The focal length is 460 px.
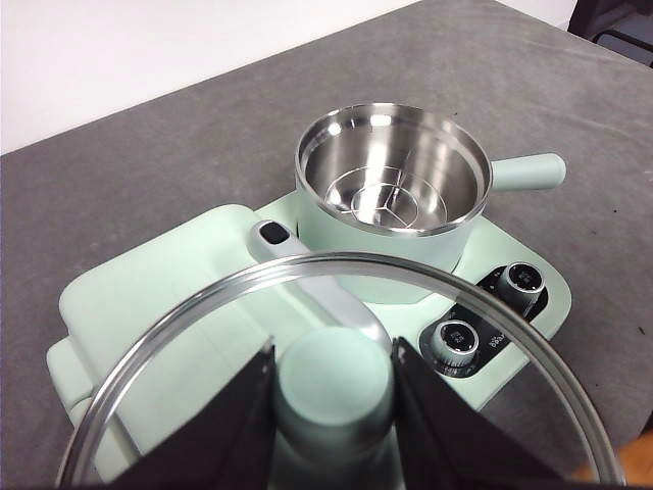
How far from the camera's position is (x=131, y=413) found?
0.29 meters

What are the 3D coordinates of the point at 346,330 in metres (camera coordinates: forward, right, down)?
(0.119, 0.003, 0.022)

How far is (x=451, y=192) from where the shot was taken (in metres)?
0.41

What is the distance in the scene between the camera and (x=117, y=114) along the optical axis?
62.7cm

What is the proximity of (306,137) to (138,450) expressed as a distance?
253 millimetres

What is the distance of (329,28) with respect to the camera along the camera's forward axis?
2.628 ft

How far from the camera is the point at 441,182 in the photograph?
417 millimetres

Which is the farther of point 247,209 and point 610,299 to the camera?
point 610,299

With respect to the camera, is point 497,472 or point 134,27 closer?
point 497,472

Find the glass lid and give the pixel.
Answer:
(185, 338)

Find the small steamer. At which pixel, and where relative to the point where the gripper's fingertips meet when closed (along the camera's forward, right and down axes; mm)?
(393,168), offset (309, 54, -101)

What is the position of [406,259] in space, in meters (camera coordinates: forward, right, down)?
(0.188, 0.029, 0.006)

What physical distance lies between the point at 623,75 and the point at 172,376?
0.82m

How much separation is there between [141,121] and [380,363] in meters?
0.60

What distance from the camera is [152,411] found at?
28.8cm

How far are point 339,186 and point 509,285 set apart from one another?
0.553 ft

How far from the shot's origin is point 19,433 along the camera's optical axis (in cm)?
35.7

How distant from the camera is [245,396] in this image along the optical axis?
0.09 m

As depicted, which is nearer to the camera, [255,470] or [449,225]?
[255,470]
